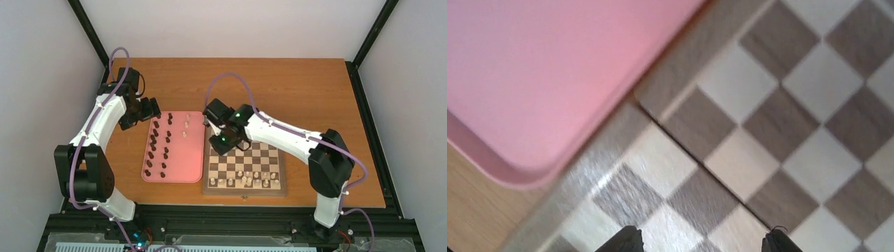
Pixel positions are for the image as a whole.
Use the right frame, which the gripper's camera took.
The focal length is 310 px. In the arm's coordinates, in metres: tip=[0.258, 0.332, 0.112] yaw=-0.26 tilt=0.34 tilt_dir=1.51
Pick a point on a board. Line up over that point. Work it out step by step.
Board: at (820, 128)
Spot straight below the gripper: (715, 183)
Gap right in the picture ≈ 0.054 m
Gap up in the picture ≈ 0.030 m
Picture right, in the arm's axes = (cos(yaw), sin(yaw)) = (cos(-0.26), sin(-0.26)) = (0.966, -0.257)
Picture up, in the arm's axes = (-sin(yaw), cos(yaw)) = (0.257, 0.966)
Move = gap right · picture right + gap up · picture up = 0.054 · (0.966, -0.257) + 0.030 · (0.257, 0.966) = (0.060, 0.015) m
Target = tip + move = (0.258, 0.332) + (0.060, 0.015) = (0.318, 0.347) m
Length of the move = √(0.060² + 0.015²) = 0.062 m
Lined up before the move (within 0.02 m)? 0.062 ≥ 0.02, so no
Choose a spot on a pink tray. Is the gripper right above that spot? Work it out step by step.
Pink tray: at (566, 41)
Spot straight below the gripper: (715, 183)
Gap right in the picture ≈ -0.093 m
Gap up in the picture ≈ 0.080 m
Picture right, in the arm's axes = (cos(yaw), sin(yaw)) = (cos(-0.26), sin(-0.26)) = (0.966, -0.257)
Picture up, in the arm's axes = (-sin(yaw), cos(yaw)) = (0.257, 0.966)
Move = gap right · picture right + gap up · picture up = -0.093 · (0.966, -0.257) + 0.080 · (0.257, 0.966) = (-0.069, 0.101) m
Target = tip + move = (0.258, 0.332) + (-0.069, 0.101) = (0.189, 0.433) m
Length of the move = √((-0.069)² + 0.101²) = 0.122 m
Lined up (within 0.02 m)? 0.122 ≥ 0.02, so no
